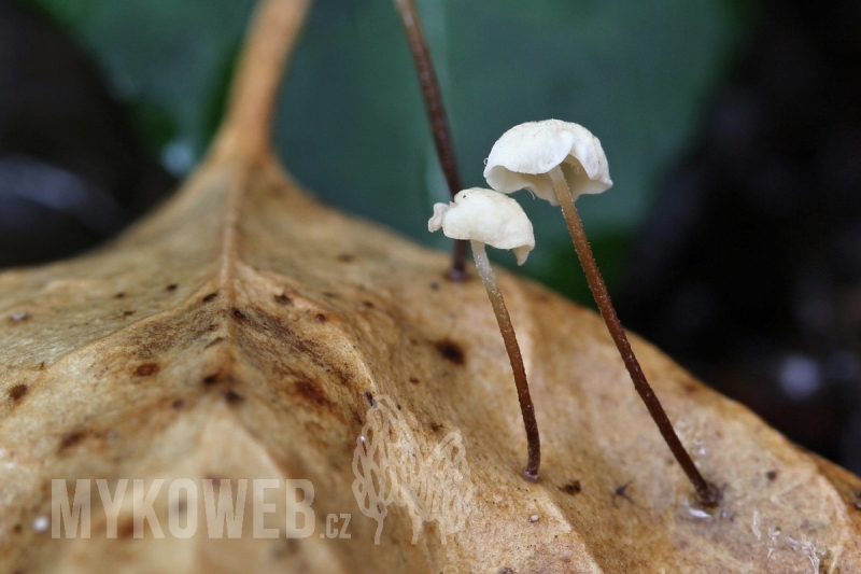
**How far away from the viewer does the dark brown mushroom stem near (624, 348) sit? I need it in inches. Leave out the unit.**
1.8

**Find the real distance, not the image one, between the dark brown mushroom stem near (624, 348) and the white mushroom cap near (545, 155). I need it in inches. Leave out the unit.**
0.3

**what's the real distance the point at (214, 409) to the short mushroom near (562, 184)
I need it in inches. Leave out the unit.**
0.7

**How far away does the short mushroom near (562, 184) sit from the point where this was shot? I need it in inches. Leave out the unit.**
1.8

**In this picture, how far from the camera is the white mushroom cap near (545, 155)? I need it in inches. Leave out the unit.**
1.7

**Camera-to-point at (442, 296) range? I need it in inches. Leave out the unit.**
2.0

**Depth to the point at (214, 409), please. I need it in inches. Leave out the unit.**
1.5

